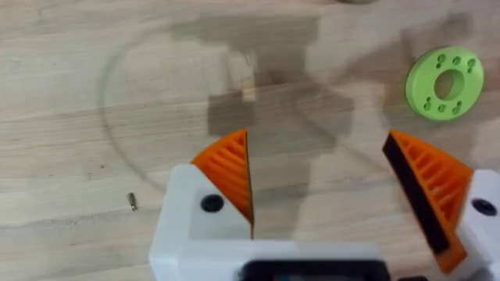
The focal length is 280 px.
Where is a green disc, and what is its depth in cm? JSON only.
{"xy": [454, 59], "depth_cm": 34.7}
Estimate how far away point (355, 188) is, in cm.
42.1
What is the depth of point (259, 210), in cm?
42.5
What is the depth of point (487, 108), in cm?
39.1
